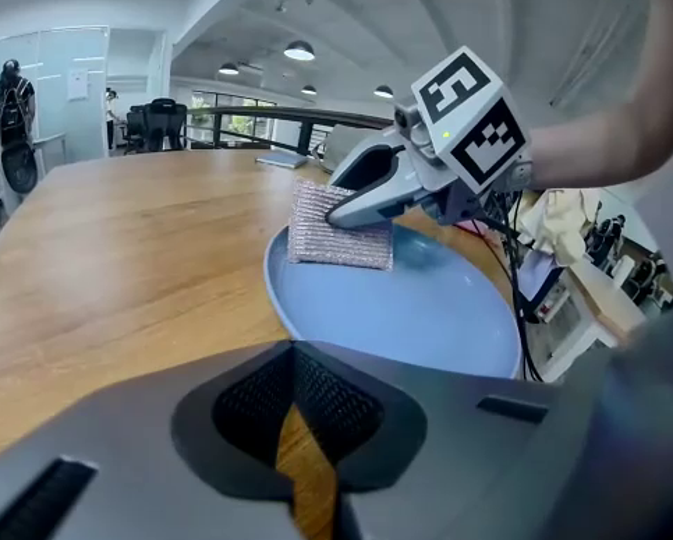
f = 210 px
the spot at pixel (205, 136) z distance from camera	122in
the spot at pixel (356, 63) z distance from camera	145in
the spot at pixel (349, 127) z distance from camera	24in
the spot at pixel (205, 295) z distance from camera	6in
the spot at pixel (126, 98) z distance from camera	83in
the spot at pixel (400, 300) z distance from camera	8in
